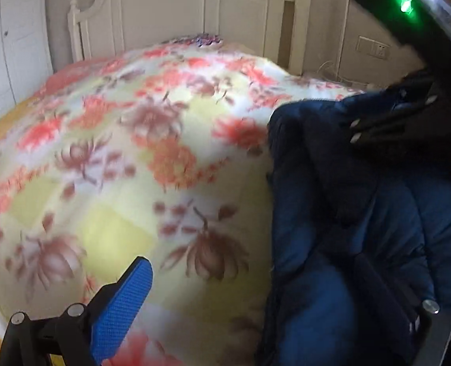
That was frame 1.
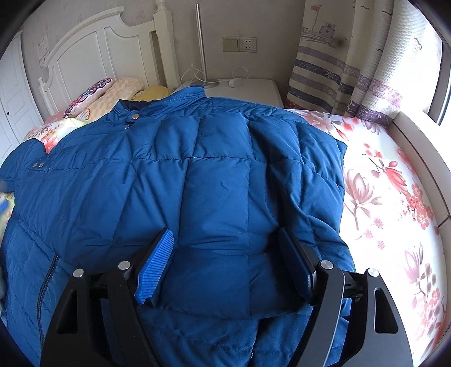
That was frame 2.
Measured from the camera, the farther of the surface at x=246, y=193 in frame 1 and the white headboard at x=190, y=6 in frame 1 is the white headboard at x=190, y=6 in frame 1.
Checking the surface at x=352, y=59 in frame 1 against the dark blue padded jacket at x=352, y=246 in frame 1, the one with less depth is the dark blue padded jacket at x=352, y=246 in frame 1.
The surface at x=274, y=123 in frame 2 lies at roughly 17 cm from the camera.
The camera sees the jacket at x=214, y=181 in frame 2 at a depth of 13 cm.
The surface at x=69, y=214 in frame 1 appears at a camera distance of 17 cm.
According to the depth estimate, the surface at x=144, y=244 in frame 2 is 11 cm from the camera.
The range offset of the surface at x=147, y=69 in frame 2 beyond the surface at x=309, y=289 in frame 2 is 69 cm.
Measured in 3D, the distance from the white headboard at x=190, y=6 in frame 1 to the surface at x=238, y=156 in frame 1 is 115 cm.
